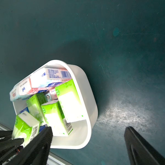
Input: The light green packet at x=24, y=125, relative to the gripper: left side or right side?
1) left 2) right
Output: 1
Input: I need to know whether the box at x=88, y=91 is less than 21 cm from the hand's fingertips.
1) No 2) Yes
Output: 2
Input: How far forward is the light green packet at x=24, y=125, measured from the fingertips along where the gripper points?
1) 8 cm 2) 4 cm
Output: 1
